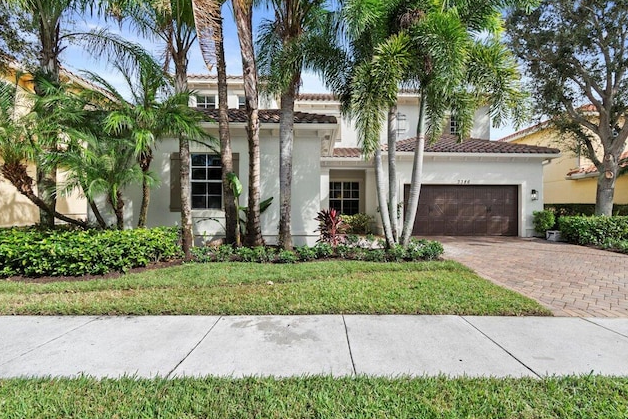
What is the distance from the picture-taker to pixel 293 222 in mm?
10376

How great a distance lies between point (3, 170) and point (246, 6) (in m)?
6.54

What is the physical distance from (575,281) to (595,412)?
5.35 metres

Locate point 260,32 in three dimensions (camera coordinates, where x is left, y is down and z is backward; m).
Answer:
(1.55, -5.12, -9.03)

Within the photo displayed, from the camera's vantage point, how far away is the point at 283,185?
8779 millimetres

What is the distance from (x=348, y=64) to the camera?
26.8 ft

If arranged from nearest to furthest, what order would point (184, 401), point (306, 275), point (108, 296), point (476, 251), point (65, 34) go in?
point (184, 401) < point (108, 296) < point (306, 275) < point (65, 34) < point (476, 251)

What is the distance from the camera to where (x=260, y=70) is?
30.2 ft

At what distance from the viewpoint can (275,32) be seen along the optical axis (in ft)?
28.8

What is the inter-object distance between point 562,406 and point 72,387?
4.25m

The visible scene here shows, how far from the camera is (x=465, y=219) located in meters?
14.0

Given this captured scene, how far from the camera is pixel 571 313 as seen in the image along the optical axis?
4.78 metres

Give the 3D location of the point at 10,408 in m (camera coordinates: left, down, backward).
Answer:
(2.46, 1.62, -2.53)

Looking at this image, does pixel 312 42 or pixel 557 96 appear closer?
pixel 312 42

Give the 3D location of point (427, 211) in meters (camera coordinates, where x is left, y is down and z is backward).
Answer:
(-5.11, 0.09, -13.99)

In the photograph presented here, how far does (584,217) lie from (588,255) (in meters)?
3.41

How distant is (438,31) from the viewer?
6.72 m

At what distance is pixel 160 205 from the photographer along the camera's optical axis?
10143 mm

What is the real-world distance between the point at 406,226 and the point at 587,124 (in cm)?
1068

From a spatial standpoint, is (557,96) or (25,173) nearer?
(25,173)

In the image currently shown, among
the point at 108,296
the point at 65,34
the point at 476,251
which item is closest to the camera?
the point at 108,296

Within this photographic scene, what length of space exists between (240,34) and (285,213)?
4.68 metres

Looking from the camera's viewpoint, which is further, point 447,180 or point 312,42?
point 447,180
